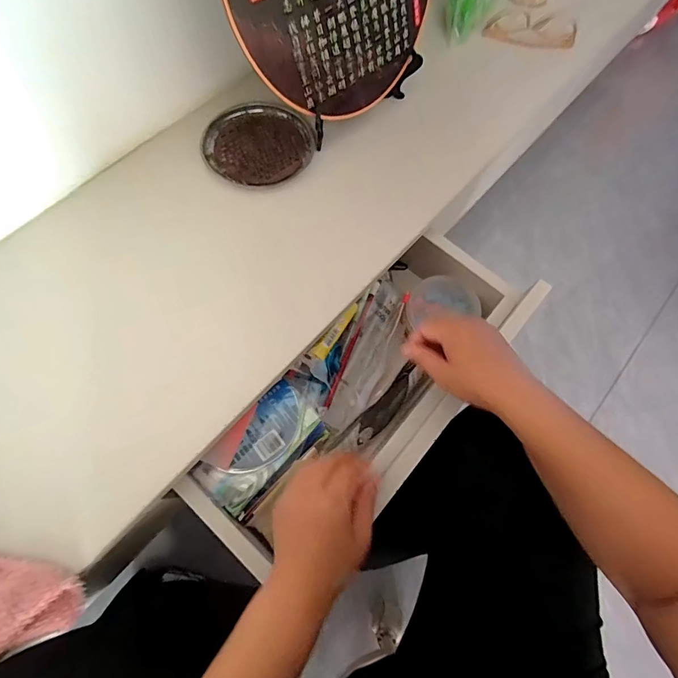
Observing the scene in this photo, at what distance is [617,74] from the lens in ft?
4.94

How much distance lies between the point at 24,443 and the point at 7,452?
0.054 feet

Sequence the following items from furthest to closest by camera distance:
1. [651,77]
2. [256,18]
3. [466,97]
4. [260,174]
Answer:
[651,77]
[466,97]
[260,174]
[256,18]

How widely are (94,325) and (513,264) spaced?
0.99m

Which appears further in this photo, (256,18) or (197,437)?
(197,437)

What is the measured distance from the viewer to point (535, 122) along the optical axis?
83.3 centimetres

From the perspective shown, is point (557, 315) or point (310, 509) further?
point (557, 315)

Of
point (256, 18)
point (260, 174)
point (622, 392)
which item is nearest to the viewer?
point (256, 18)

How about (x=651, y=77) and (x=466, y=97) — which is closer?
(x=466, y=97)

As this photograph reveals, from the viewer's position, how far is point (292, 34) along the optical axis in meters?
0.42

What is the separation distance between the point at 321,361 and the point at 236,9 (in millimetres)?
394

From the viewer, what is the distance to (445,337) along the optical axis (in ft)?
1.22

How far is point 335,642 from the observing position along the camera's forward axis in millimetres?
698

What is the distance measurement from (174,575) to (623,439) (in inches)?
40.54

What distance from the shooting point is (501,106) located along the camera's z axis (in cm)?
74.6

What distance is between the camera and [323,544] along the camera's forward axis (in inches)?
12.15

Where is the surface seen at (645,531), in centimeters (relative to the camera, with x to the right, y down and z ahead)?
(23.3, 14.6, 30.2)

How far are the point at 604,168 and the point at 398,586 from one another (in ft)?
4.48

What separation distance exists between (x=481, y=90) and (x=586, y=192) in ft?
2.32

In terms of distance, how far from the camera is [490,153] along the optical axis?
786 mm

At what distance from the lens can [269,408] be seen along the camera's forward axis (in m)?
0.48

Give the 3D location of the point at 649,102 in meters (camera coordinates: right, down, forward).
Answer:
(1.204, -0.920, 1.514)

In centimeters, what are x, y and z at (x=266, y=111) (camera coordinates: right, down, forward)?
(-10.7, -33.4, 56.6)
